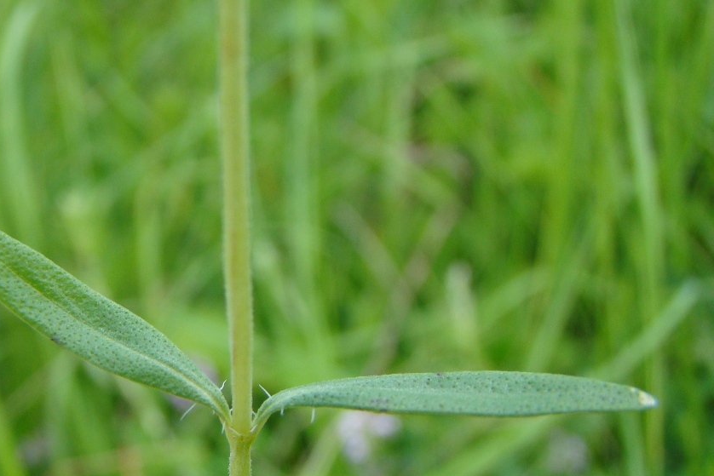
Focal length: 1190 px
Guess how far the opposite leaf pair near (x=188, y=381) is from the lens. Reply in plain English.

It's about 5 cm away.

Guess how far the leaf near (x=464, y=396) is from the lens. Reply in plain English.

It's about 4 cm away.

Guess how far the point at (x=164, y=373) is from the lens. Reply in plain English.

It's about 4 cm away.

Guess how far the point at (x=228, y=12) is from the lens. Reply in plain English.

It's about 4 cm away.

